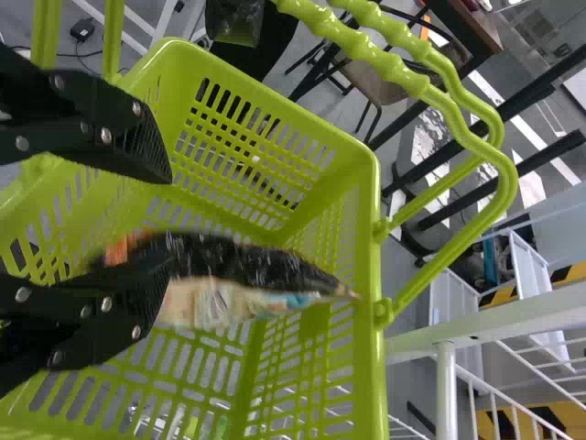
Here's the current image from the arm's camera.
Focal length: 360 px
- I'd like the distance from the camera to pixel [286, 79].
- 198.2 cm.
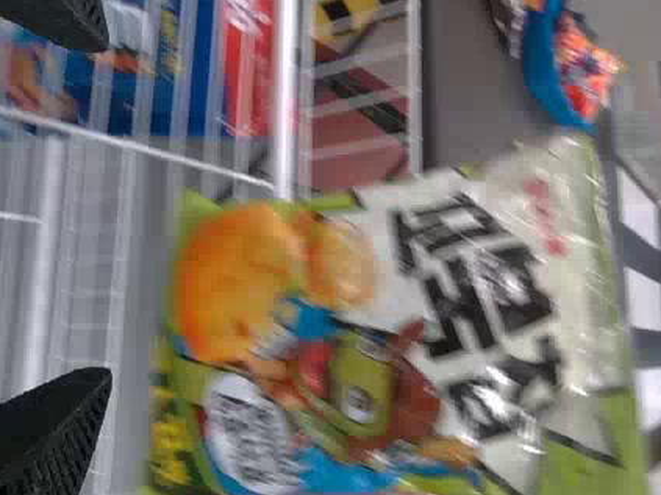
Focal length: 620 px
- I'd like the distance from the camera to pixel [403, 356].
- 25.1 cm.
